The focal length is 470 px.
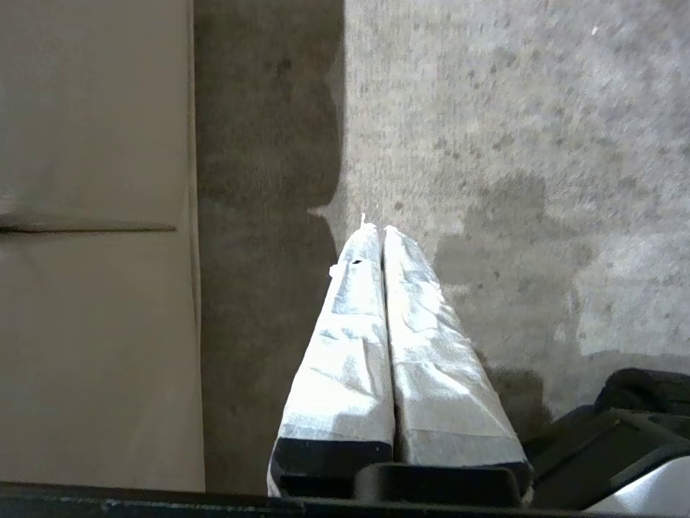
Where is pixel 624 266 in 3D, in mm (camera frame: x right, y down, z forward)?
(323, 9, 545)

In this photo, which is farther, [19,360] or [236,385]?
[236,385]

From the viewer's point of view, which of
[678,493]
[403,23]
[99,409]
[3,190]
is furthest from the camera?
[403,23]

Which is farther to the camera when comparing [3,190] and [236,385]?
[236,385]

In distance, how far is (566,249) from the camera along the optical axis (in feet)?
1.786

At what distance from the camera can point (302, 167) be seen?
1.773 feet

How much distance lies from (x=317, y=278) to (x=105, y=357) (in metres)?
0.331

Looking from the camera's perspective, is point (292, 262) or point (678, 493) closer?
point (678, 493)

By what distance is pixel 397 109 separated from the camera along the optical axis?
0.537 metres

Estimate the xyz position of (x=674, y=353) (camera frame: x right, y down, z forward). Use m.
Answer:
(0.387, 0.111, 0.551)

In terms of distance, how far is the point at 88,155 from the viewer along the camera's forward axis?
211 millimetres

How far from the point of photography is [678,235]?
1.777 ft

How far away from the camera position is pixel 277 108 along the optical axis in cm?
53.7

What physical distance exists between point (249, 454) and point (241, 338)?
144 mm

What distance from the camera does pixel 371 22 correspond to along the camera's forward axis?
0.531 metres

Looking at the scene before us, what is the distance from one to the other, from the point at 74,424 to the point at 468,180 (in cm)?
45.9

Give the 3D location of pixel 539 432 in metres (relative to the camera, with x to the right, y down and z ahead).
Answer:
(0.234, 0.209, 0.561)

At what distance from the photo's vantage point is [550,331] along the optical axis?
0.551 meters

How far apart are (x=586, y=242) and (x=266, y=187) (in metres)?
0.377

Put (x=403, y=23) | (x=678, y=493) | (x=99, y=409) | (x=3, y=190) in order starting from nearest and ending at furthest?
(x=3, y=190) < (x=99, y=409) < (x=678, y=493) < (x=403, y=23)

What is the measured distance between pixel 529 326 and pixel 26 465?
509 mm

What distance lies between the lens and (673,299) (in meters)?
0.546

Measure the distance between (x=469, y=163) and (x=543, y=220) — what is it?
108mm
